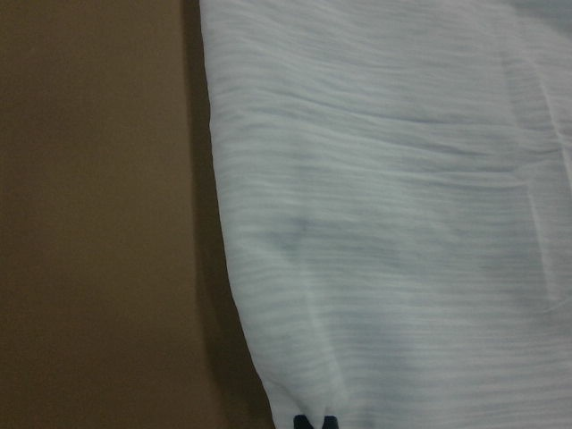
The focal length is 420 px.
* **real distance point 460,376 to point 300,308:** 3.4 inches
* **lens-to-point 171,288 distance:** 6.8 inches
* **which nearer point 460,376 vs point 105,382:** point 105,382
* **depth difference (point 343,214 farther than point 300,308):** 1.1 inches
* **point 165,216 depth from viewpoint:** 7.0 inches
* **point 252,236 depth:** 6.7 inches
